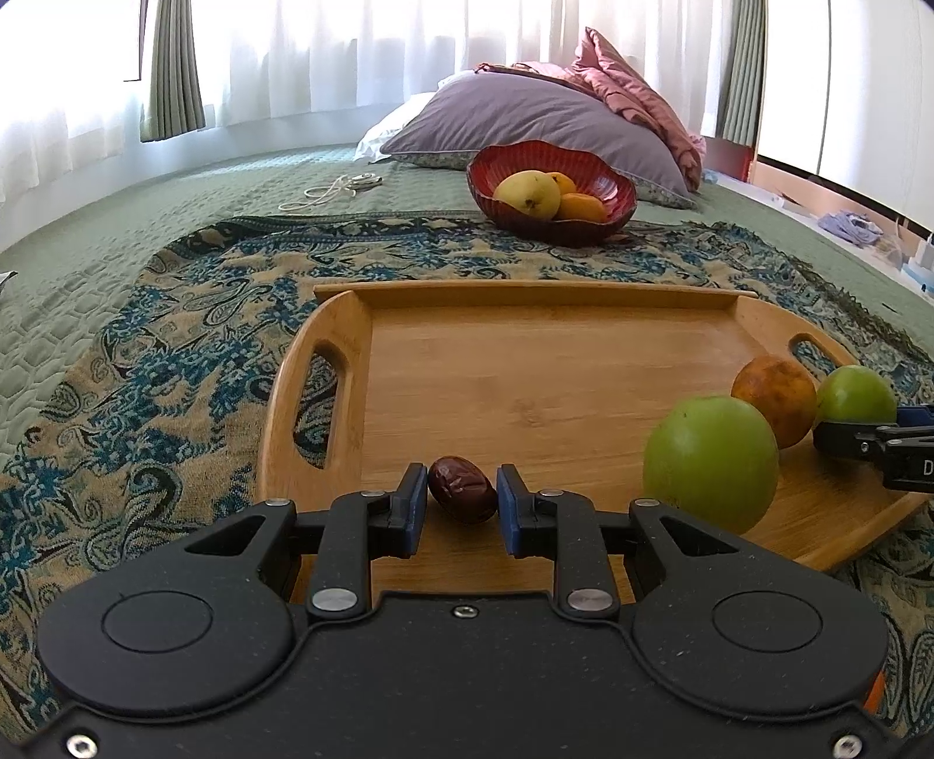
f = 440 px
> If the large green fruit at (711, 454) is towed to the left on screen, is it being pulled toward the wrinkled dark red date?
yes
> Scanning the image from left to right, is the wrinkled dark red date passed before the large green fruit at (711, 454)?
yes
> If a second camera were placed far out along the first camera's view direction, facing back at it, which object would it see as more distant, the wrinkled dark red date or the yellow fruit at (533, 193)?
the wrinkled dark red date
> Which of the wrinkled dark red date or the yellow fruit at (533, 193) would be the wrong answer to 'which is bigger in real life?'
the wrinkled dark red date
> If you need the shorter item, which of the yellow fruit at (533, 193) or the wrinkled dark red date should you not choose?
the yellow fruit
